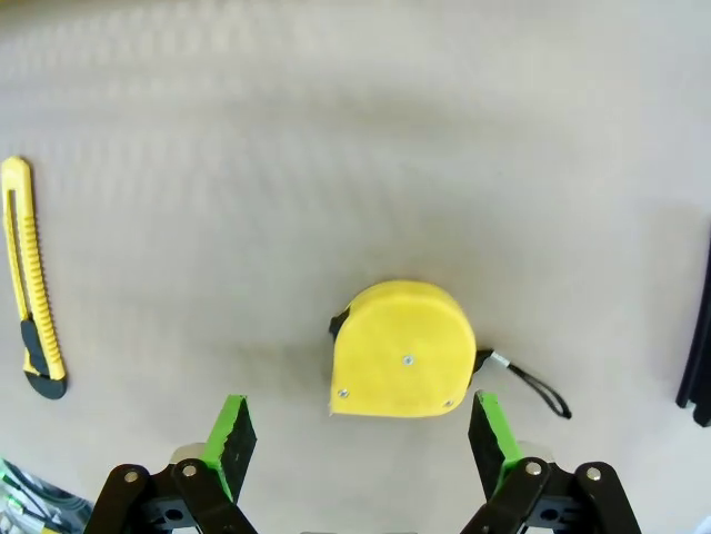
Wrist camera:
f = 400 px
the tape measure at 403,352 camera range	157 millimeters.
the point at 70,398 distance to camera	202 millimeters.
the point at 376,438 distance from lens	199 millimeters.
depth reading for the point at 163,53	139 millimeters.
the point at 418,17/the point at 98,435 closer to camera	The point at 418,17.
